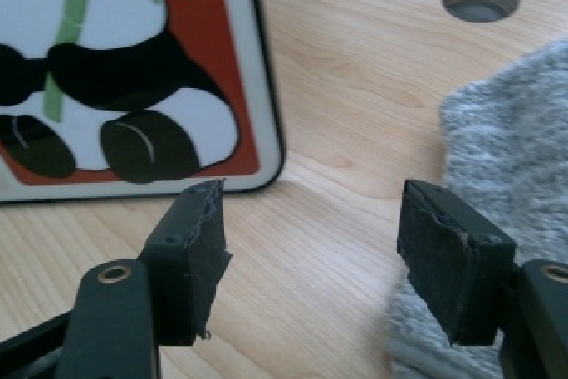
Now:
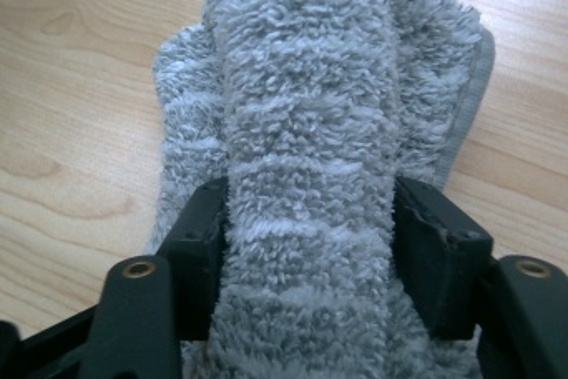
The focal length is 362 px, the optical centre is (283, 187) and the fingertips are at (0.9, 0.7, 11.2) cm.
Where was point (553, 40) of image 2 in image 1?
out of view
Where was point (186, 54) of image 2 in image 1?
[472, 100]
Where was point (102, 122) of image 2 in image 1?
[378, 139]
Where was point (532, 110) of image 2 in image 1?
out of view
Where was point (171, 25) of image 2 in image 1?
[422, 80]
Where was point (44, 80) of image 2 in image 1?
[335, 106]
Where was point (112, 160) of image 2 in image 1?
[387, 164]
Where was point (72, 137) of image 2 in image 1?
[358, 145]
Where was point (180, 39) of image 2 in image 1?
[466, 89]
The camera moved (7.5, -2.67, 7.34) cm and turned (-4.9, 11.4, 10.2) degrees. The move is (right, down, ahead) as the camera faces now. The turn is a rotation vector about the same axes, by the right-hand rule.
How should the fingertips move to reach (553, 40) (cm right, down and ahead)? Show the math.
Same point in image 1: out of view, so can't triangulate
Depth by eye ≈ 13.9 cm
Right of the camera = (x - centre x) × depth / focal length = (553 - 283) × 13.9 / 362 = 10.4 cm
Down from the camera = (y - centre y) × depth / focal length = (40 - 187) × 13.9 / 362 = -5.6 cm
From the fingertips = (right, down, depth) - fingertips = (10.4, -5.6, 13.9) - (0.9, 0.7, 11.2) = (9.5, -6.3, 2.7) cm
Between the fingers? no
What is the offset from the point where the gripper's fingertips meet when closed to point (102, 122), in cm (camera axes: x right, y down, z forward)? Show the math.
Same point in image 1: (378, 139)
Lens distortion: small
Without the rotation = (378, 139) rotated by (4.9, -11.4, -10.2) degrees = (293, 99)
Shift in x = 293 - 102 = 191 px
Pixels from centre = 293 - 283 = 10 px
Depth = (focal length × move right - pixels from centre × move ahead) / shift = (362 × 7.5 - 10 × 7.34) / 191 = (2715 - 73.4) / 191 = 2641.6 / 191 = 13.8 cm
Right of the camera = (x - centre x) × depth / focal length = (102 - 283) × 13.8 / 362 = -6.9 cm
Down from the camera = (y - centre y) × depth / focal length = (122 - 187) × 13.8 / 362 = -2.5 cm
From the fingertips = (right, down, depth) - fingertips = (-6.9, -2.5, 13.8) - (0.9, 0.7, 11.2) = (-7.8, -3.2, 2.6) cm
Between the fingers? no
